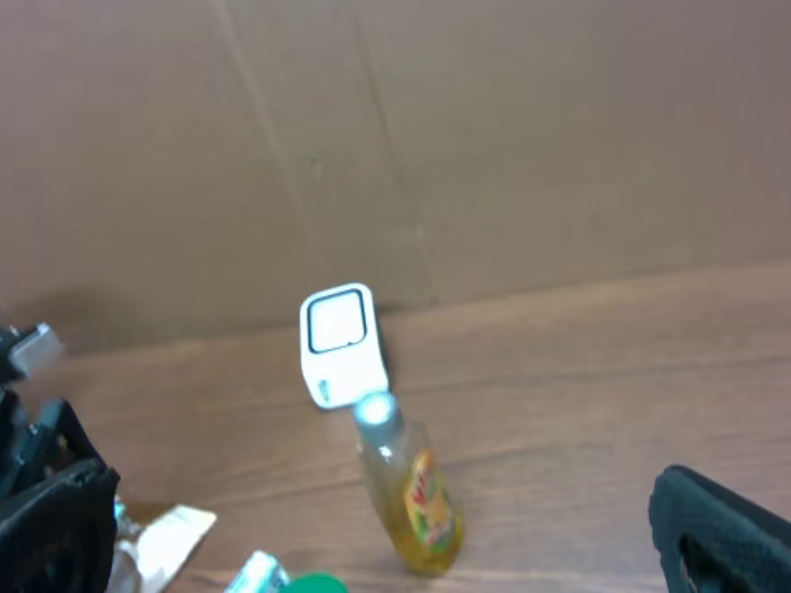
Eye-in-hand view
Quick check: fingertips to the lid seen at (378, 417), along the approach axis, how far? Tell me briefly. Answer: Roughly 0.211 m.
Sideways adjustment for the lid seen at (378, 417)? Tell me briefly. Answer: Just about 0.014 m left.
